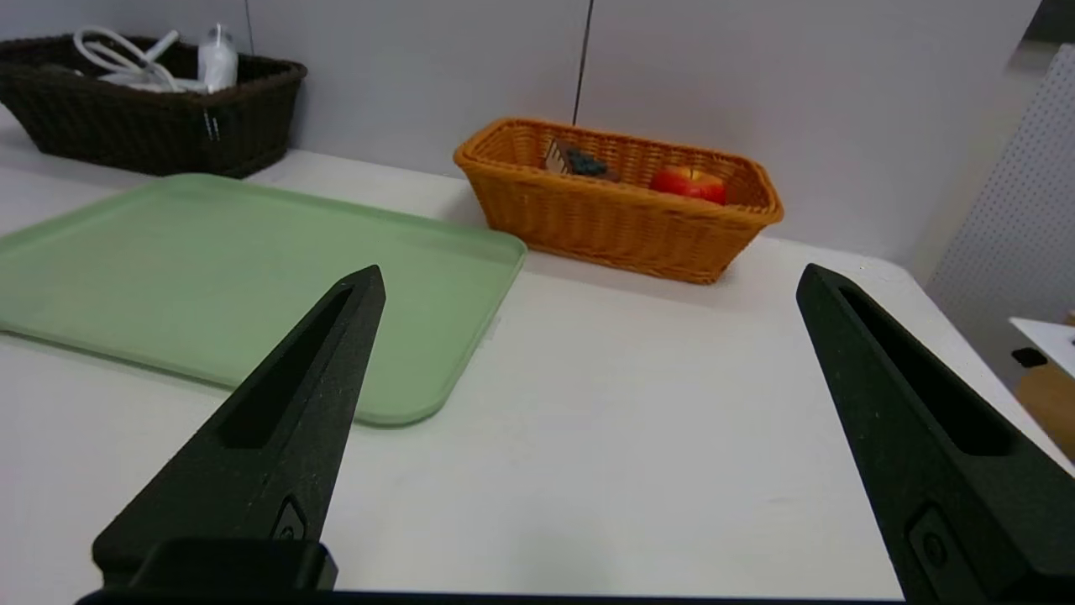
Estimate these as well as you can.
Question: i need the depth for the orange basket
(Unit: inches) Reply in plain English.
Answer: Estimated at 18.7 inches.

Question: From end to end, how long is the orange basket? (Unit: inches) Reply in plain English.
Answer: About 10.2 inches, I think.

